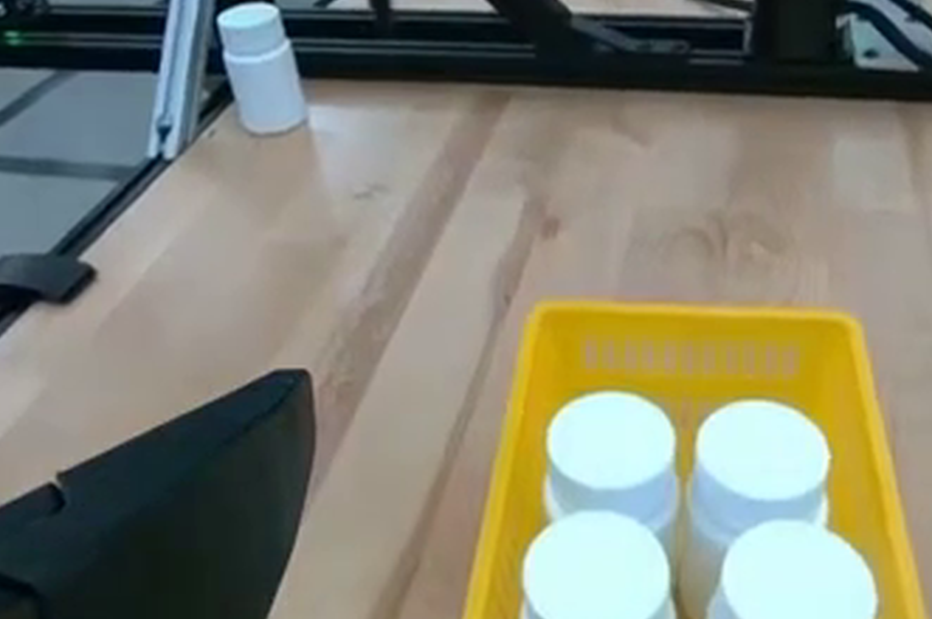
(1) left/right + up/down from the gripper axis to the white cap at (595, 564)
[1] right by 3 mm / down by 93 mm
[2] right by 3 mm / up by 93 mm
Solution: [1]
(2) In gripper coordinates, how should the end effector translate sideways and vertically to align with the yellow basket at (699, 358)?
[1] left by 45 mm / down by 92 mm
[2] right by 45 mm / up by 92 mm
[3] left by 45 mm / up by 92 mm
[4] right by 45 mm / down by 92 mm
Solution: [4]
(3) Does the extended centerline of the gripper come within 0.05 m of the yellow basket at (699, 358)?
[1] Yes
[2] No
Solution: [2]
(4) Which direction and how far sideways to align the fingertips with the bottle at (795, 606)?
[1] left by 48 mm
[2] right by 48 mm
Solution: [2]
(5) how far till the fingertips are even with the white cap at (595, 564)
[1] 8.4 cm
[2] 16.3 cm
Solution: [1]
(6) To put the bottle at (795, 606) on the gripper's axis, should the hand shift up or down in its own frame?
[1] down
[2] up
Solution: [1]
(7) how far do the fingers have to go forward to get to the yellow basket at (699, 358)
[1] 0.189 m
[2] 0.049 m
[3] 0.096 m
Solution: [1]
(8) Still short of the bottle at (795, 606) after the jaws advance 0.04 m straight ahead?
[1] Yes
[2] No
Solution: [1]
